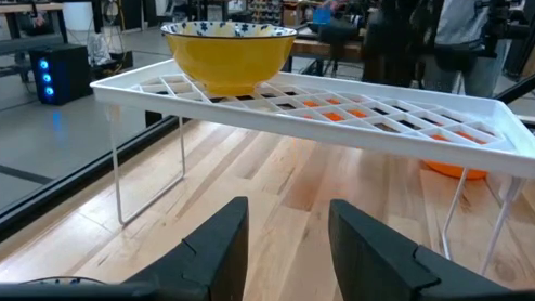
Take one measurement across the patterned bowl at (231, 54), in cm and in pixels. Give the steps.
True span ≈ 9.8 cm
Edges: (173, 58), (286, 58)
Apparent span = 286 - 173 = 113 px
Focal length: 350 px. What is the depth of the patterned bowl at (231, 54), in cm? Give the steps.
Depth = focal length × true span / apparent span = 350 × 9.8 / 113 = 30.4 cm
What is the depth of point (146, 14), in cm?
405.3
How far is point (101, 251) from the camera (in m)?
0.340
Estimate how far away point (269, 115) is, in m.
0.259
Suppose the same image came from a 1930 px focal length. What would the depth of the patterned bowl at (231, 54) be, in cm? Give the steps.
Depth = focal length × true span / apparent span = 1930 × 9.8 / 113 = 167.4 cm
